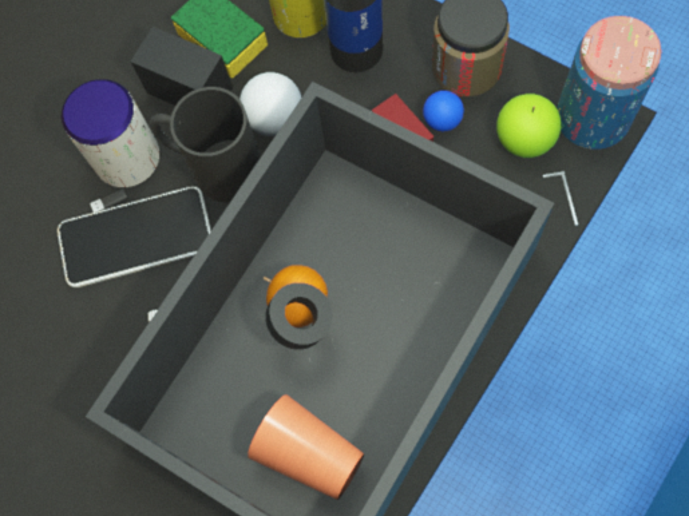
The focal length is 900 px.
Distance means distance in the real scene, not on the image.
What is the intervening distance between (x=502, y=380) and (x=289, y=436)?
2.985ft

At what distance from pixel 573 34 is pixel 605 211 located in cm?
40.1

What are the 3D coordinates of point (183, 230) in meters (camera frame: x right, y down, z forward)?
(-0.171, -0.029, 0.960)

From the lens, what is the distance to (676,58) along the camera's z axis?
6.109 feet

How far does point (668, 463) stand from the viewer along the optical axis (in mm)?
1594

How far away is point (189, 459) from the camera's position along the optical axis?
883 mm

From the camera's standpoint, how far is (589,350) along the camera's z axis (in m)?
1.669

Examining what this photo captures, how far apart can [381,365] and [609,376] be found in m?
0.878

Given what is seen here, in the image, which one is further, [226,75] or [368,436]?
[226,75]

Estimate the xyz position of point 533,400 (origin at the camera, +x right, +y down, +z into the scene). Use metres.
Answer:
(0.344, 0.260, 1.645)

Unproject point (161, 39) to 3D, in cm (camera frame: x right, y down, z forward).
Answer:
(-19.7, -23.4, 97.2)

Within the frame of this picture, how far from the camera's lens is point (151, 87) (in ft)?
3.295

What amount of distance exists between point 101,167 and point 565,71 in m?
0.514

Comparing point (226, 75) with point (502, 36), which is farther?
point (226, 75)

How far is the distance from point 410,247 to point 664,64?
1150 millimetres

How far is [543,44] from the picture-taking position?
1.891 meters

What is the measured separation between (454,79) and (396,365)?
1.026 ft

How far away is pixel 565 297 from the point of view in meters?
1.706

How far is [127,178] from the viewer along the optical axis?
0.966 m

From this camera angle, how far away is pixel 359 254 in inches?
37.19
